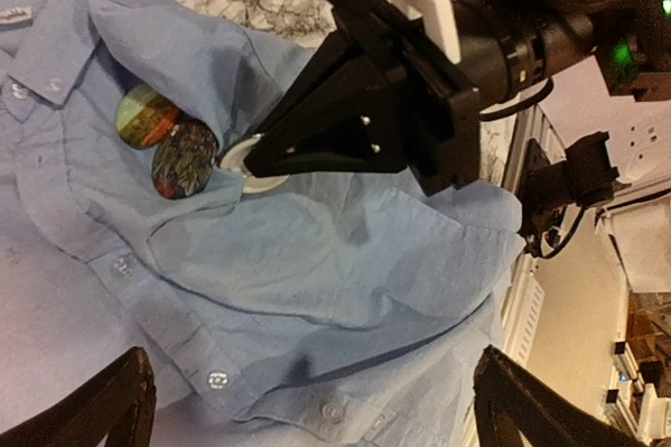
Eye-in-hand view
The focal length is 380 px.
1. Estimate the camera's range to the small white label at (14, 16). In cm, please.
19.6 centimetres
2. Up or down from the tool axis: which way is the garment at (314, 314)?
down
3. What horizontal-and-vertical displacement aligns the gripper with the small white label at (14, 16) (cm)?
21.3 centimetres to the left, 11.0 centimetres up
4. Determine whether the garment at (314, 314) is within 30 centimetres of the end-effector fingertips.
yes
